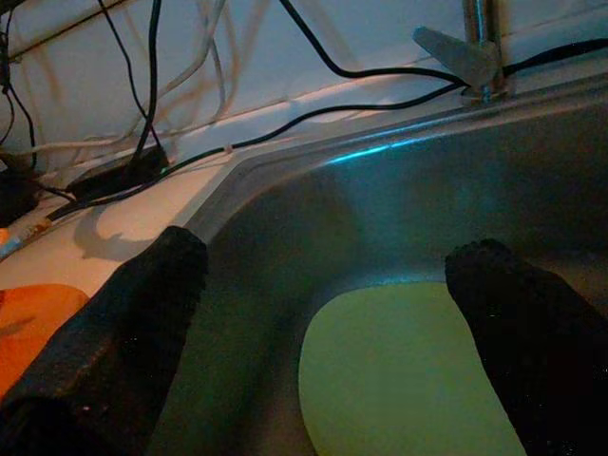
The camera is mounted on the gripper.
### In terms of distance to the camera, which is greater: point (376, 371) or point (83, 328)?
Point (376, 371)

### I'm trying to tell which is farther from the camera, point (223, 129) or point (533, 119).
Point (223, 129)

### How far does the camera sit from point (119, 276)? No need to be exact.
Approx. 76 mm

